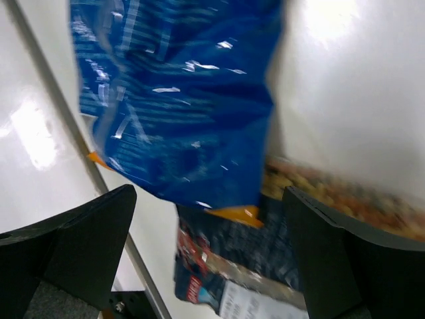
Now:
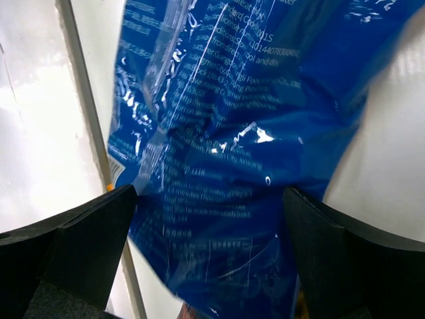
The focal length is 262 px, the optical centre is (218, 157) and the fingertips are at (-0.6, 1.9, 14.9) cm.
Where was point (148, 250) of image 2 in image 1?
[128, 168]
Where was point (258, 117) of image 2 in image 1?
[197, 32]
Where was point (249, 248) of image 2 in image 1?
[217, 142]
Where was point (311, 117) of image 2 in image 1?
[239, 22]
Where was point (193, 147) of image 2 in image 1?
[149, 71]
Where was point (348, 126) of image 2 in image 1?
[272, 21]
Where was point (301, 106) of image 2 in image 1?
[230, 15]
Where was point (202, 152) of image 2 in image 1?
[158, 74]
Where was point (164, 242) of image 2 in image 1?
[141, 158]
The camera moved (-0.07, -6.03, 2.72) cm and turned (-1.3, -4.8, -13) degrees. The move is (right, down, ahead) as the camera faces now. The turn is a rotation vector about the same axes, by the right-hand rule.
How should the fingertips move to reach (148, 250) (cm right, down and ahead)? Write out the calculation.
In image 1: (128, 168)
Lens distortion: small
With the camera's turn undone = (128, 168) rotated by (1.3, 4.8, 13) degrees = (152, 144)
Disparity in y = 144 − 250 = -106 px
Pixels from centre = 144 − 157 = -13 px
Depth = (focal length × move down − pixels from centre × move ahead) ÷ disparity = (262 × (-6.03) − (-13) × 2.72) ÷ (-106) = (-1579.86 − (-35.36)) ÷ (-106) = -1544.5 ÷ (-106) = 14.6 cm
Right of the camera = (x − centre x) × depth ÷ focal length = (148 − 218) × 14.6 ÷ 262 = -3.9 cm
Down from the camera = (y − centre y) × depth ÷ focal length = (250 − 157) × 14.6 ÷ 262 = 5.2 cm
Offset = (right, down, depth) − fingertips = (-3.9, 5.2, 14.6) − (-0.6, 1.9, 14.9) = (-3.3, 3.3, -0.3) cm
Would the fingertips close on that exact spot? maybe
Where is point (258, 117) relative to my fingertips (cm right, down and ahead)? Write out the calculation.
In image 1: (197, 32)
Lens distortion: small
With the camera's turn undone = (197, 32) rotated by (1.3, 4.8, 13) degrees = (248, 25)
Disparity in y = 25 − 117 = -92 px
Pixels from centre = 25 − 157 = -132 px
Depth = (focal length × move down − pixels from centre × move ahead) ÷ disparity = (262 × (-6.03) − (-132) × 2.72) ÷ (-92) = (-1579.86 − (-359.04)) ÷ (-92) = -1220.82 ÷ (-92) = 13.3 cm
Right of the camera = (x − centre x) × depth ÷ focal length = (258 − 218) × 13.3 ÷ 262 = 2.0 cm
Down from the camera = (y − centre y) × depth ÷ focal length = (117 − 157) × 13.3 ÷ 262 = -2.0 cm
Offset = (right, down, depth) − fingertips = (2.0, -2.0, 13.3) − (-0.6, 1.9, 14.9) = (2.6, -3.9, -1.6) cm
Would the fingertips close on that exact spot? no
